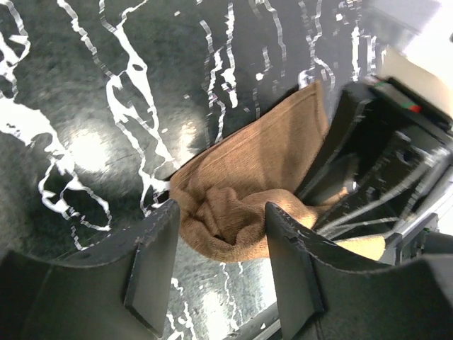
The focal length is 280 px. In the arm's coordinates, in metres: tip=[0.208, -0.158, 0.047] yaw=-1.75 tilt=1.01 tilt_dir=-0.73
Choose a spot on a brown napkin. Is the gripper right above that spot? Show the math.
Brown napkin: pixel (222, 189)
Where the gripper would land: (189, 199)
Offset right in the image ≈ 0.024 m
Offset up in the image ≈ 0.005 m
Image right, in the arm's axes = (cos(yaw), sin(yaw)) = (cos(-1.75), sin(-1.75)) = (-0.178, -0.984)
Image up, in the arm's axes = (-sin(yaw), cos(yaw)) = (0.984, -0.178)
Move = offset right * image right + offset up * image up = 0.024 * (-0.178, -0.984) + 0.005 * (0.984, -0.178) = (0.001, -0.025) m
New position = tip + move = (0.208, -0.158) + (0.001, -0.025) = (0.209, -0.183) m
Length of the move = sqrt(0.001^2 + (-0.025)^2) = 0.025 m
Lined up (within 0.02 m)? 0.025 >= 0.02, so no
